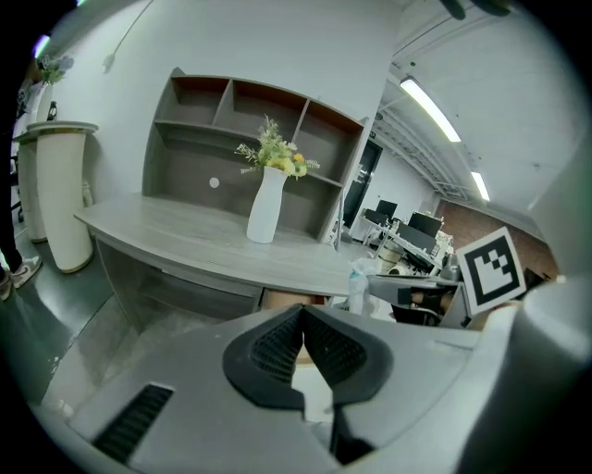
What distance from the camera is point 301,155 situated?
0.418m

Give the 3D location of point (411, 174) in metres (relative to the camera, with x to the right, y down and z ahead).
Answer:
(3.305, -1.779, 3.212)

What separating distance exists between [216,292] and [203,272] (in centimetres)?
50.0

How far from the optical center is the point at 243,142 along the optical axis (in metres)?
0.521

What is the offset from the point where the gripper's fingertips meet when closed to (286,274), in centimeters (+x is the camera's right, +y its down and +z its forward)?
(-3.6, 4.5, 23.7)

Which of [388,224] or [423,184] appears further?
[423,184]

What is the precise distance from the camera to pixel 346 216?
3.567 meters

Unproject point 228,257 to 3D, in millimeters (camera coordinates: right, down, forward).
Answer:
(-172, 55, 325)

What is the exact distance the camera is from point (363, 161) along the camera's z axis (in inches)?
122.74

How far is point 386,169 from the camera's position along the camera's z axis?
3142 mm

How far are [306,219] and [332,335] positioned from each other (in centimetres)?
65.9

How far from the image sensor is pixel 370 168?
10.411 ft

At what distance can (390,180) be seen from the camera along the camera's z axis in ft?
10.617

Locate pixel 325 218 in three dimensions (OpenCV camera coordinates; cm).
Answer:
(13.4, -8.5, 66.1)

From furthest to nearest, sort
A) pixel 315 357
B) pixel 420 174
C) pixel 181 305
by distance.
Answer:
pixel 420 174 → pixel 181 305 → pixel 315 357

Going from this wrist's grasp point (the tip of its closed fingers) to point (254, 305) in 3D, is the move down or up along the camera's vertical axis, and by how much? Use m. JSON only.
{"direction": "down", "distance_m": 0.156}

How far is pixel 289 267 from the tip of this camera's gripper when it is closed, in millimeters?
277

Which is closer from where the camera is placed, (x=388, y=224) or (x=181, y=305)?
(x=181, y=305)

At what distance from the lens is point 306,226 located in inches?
28.54

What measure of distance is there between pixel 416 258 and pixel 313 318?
312.0 cm

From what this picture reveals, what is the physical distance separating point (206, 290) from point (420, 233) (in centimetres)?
270.5

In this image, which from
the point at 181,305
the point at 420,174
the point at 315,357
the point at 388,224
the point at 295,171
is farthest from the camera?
the point at 420,174

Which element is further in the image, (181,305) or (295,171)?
(181,305)

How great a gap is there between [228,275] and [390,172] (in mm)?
4322

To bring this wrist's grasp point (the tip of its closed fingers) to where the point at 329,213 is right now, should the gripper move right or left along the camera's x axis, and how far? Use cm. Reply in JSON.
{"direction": "right", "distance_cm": 14.0}

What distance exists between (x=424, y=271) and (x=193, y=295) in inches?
132.12

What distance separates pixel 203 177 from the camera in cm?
57.2
